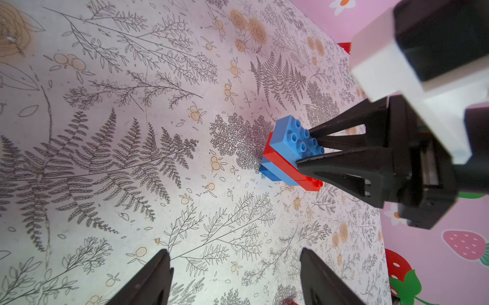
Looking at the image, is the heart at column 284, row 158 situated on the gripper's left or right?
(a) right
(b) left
(a)
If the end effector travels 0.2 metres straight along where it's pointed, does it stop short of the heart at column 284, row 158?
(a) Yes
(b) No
(b)
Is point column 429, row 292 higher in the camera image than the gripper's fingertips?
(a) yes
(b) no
(b)
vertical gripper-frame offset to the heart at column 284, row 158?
0.002 metres up
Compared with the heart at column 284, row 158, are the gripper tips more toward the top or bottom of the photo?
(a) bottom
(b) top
(a)
